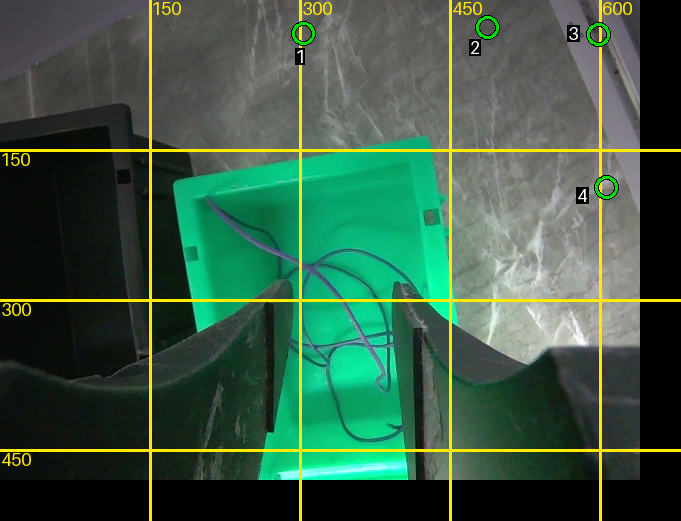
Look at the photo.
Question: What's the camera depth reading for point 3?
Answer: Its depth is about 23.9 cm.

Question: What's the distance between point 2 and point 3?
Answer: About 6.5 cm, straight-line.

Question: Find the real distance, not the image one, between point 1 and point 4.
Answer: It's about 20.6 cm.

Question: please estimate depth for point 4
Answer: Close to 23.8 cm.

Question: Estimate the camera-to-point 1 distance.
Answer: 27.2 cm or so.

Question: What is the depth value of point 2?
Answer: Approximately 24.9 cm.

